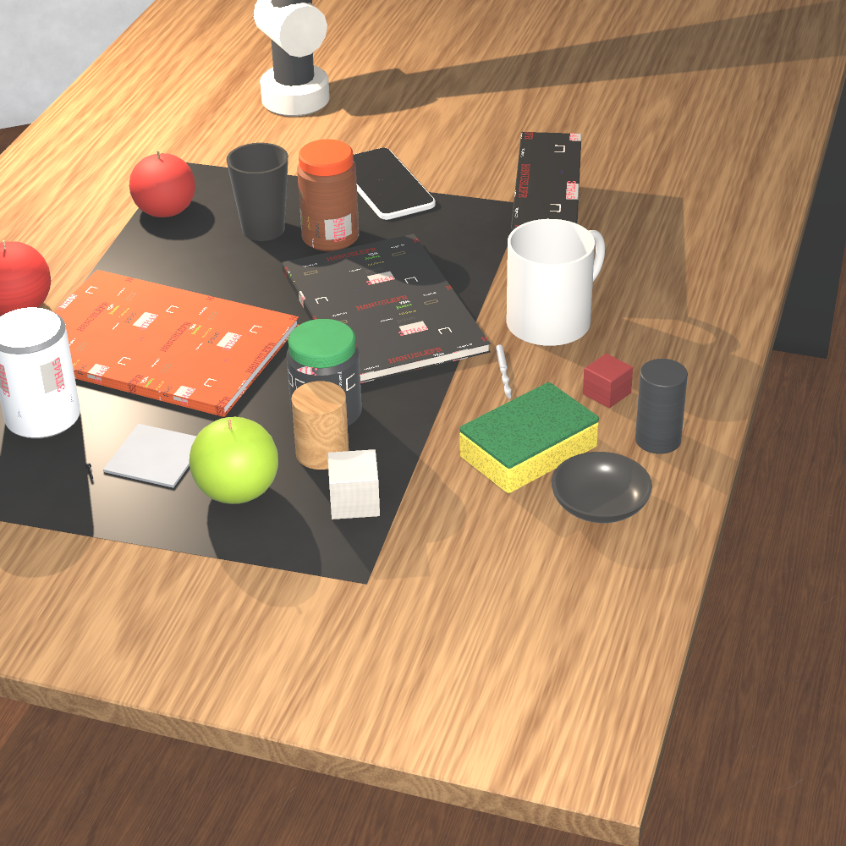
How far from the camera would you say the spot at (52, 179) is?
2.09 meters
Give me the range from the camera to the book at (388, 305).
1.85 meters
Give the depth of the jar at (326, 359) relative to the camera.
1.64 meters
i need the depth for the block at (354, 484)
1.58 meters
Less than 0.87 meters from the camera: is that where the spot at (563, 265) is? Answer yes or no.
no
